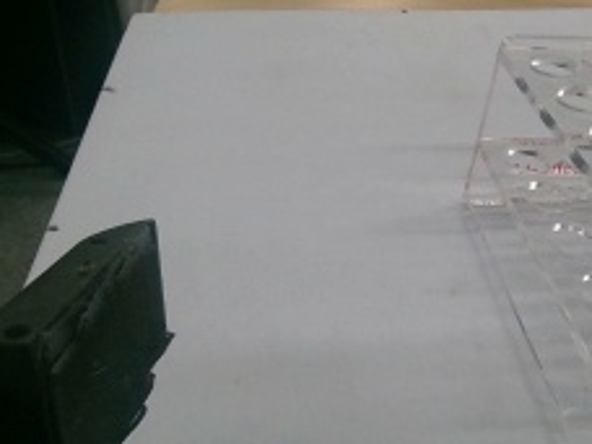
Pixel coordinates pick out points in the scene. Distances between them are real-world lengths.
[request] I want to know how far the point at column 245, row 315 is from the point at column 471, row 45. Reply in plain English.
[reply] Going straight from the point at column 245, row 315 to the point at column 471, row 45 covers 0.275 meters.
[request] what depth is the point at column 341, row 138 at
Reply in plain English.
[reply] The depth of the point at column 341, row 138 is 0.287 meters.
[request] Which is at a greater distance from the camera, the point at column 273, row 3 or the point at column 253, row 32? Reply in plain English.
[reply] Of the point at column 273, row 3 and the point at column 253, row 32, the camera is farther from the point at column 273, row 3.
